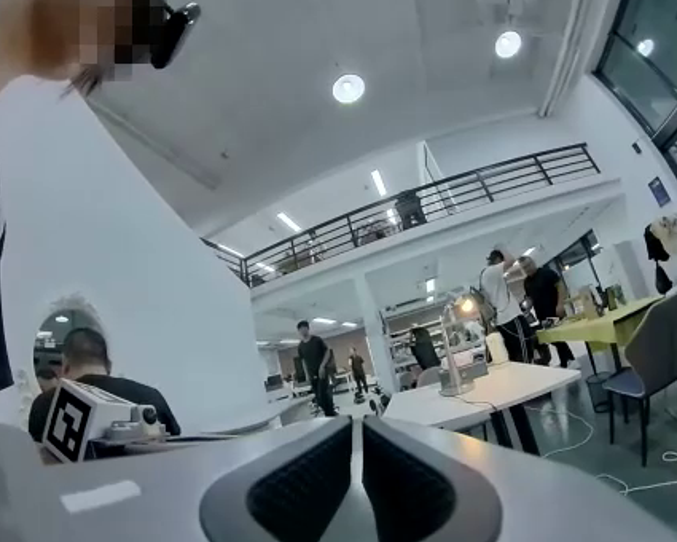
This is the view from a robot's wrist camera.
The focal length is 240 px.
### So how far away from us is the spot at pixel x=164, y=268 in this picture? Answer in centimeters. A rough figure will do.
171 cm

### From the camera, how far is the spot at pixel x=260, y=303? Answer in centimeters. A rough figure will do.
463 cm

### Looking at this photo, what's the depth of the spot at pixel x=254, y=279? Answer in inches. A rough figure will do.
218 in

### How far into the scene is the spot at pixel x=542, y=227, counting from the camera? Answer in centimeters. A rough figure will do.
375 cm

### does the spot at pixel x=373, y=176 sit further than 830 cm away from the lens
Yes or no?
no

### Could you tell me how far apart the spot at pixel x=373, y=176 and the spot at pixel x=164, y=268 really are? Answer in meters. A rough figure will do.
5.65 m

